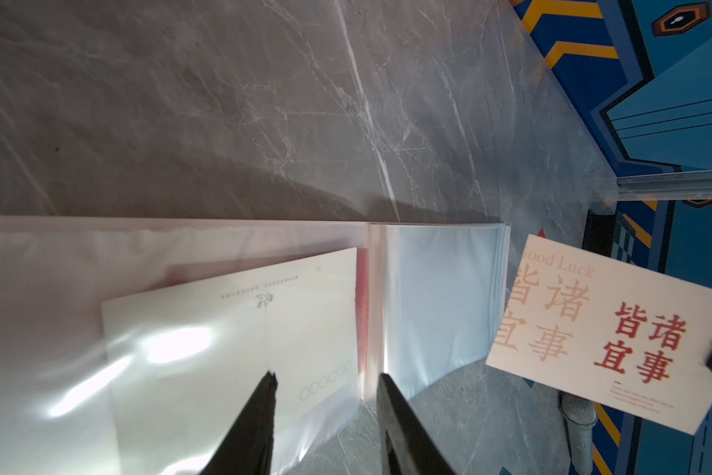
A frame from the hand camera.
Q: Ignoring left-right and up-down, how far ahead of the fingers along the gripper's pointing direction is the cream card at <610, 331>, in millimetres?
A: 71
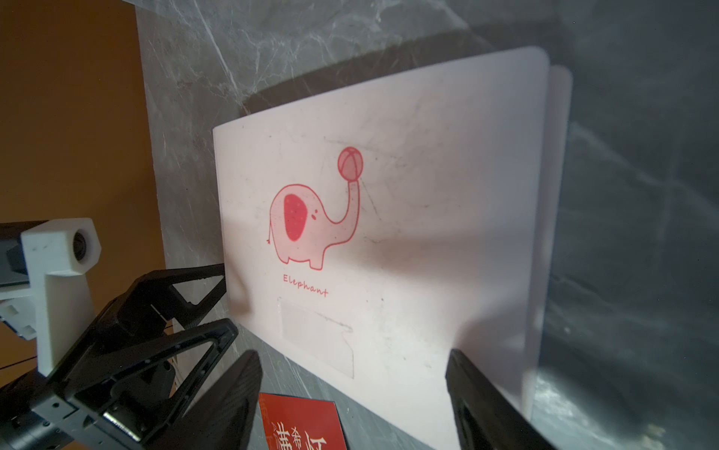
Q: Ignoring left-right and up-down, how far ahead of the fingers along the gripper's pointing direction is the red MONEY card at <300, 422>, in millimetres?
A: 59
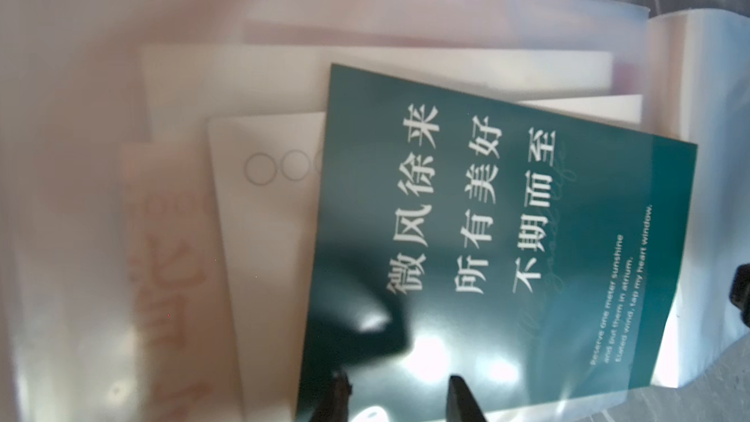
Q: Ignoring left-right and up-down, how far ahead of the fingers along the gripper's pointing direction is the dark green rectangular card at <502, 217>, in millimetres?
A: 37
